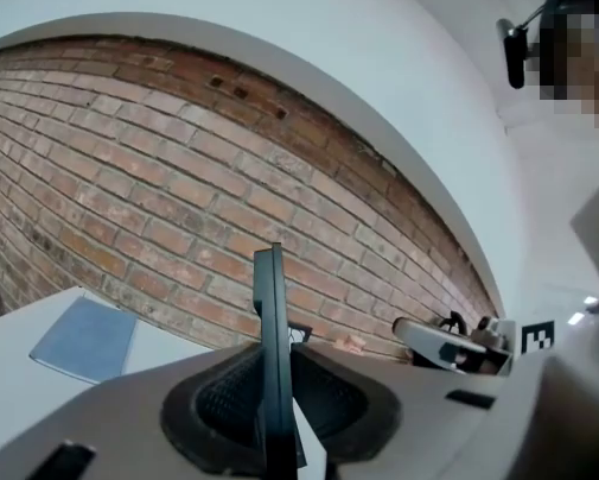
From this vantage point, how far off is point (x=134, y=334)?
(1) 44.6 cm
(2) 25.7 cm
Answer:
2
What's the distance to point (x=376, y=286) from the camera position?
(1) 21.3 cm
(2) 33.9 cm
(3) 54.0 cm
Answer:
3
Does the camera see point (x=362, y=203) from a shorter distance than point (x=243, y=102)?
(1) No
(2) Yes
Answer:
1
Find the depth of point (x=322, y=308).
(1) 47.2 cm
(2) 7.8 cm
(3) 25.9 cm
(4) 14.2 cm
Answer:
1
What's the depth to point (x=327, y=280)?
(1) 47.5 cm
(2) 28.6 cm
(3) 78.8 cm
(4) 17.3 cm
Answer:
1
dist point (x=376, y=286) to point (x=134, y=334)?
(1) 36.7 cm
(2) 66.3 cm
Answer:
2
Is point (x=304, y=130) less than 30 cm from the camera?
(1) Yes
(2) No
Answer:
2
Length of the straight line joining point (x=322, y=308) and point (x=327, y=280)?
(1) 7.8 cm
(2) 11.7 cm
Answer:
1
